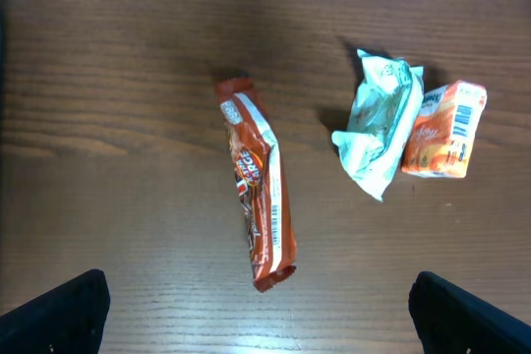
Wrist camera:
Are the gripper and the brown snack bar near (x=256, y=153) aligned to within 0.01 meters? No.
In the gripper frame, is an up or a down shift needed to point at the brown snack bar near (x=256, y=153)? Down.
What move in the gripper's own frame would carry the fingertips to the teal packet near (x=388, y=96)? Right 0.106 meters; up 0.018 meters; forward 0.188 meters.
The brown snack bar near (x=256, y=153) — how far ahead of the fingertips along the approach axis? 0.167 meters.
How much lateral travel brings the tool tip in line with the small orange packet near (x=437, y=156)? Right 0.141 meters.
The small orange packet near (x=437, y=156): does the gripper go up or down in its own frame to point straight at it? Down.
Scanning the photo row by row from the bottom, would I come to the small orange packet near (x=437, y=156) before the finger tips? No.
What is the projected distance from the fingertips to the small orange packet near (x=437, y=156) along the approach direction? 0.160 meters.
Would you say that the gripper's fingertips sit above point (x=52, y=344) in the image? Yes.
